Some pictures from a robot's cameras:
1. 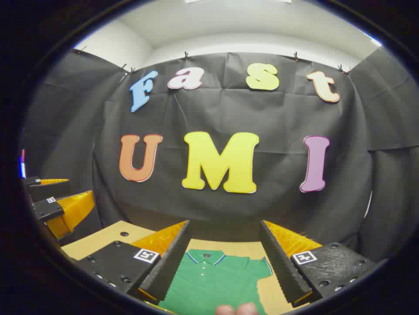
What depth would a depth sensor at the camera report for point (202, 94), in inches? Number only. 29.2
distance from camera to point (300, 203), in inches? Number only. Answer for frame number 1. 21.7
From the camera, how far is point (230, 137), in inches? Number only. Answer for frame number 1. 26.5
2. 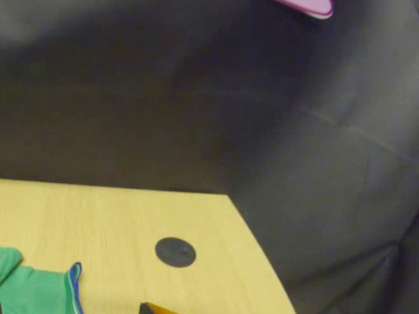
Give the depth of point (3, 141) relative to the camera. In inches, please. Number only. 11.9
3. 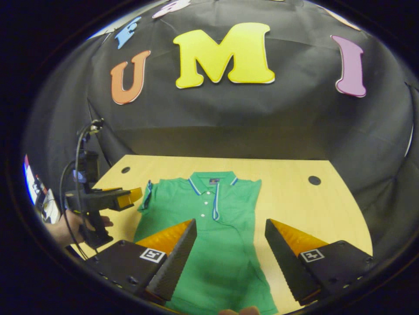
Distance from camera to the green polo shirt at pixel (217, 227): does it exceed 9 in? yes
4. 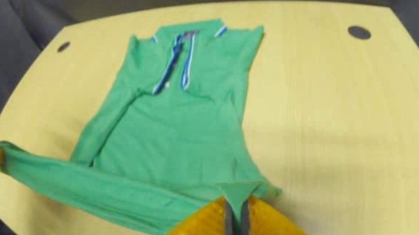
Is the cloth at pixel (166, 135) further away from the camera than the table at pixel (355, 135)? yes
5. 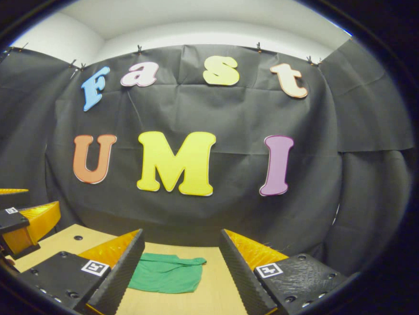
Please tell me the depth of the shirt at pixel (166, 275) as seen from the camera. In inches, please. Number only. 16.2
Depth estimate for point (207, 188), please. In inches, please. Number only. 26.3
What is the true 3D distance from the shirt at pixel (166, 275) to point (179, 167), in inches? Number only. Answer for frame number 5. 21.2
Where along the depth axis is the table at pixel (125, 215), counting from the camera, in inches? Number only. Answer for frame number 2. 14.2
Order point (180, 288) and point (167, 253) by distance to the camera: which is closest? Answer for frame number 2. point (180, 288)
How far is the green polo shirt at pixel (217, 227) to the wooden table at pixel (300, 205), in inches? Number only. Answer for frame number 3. 10.0
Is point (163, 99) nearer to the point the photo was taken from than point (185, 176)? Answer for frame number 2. yes
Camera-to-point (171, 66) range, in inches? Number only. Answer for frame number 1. 33.6
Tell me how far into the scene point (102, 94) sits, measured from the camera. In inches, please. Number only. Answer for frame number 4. 17.2
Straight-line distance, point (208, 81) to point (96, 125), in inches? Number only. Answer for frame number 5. 27.6
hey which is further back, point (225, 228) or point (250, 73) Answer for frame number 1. point (250, 73)
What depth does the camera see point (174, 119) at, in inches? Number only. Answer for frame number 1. 29.3
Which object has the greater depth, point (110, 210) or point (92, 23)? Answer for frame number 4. point (92, 23)
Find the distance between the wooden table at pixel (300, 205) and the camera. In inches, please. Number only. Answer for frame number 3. 12.9
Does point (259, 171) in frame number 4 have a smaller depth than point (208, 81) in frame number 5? yes
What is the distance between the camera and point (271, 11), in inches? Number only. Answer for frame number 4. 19.7
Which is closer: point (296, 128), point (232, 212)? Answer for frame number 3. point (232, 212)
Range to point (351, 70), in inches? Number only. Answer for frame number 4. 13.6
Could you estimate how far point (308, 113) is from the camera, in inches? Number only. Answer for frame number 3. 14.4
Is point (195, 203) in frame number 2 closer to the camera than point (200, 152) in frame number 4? no
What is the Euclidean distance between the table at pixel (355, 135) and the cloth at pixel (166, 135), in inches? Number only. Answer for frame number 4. 10.9
